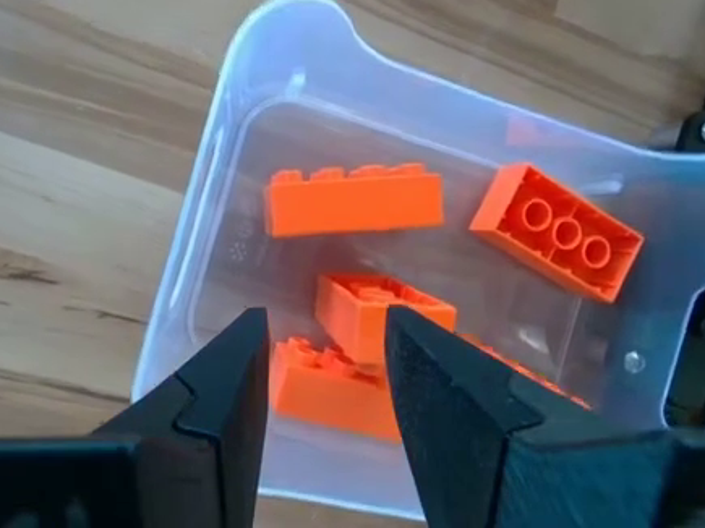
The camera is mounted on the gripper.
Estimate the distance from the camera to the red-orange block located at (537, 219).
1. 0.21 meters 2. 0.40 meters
1

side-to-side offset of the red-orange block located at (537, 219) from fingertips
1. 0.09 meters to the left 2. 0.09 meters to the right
2

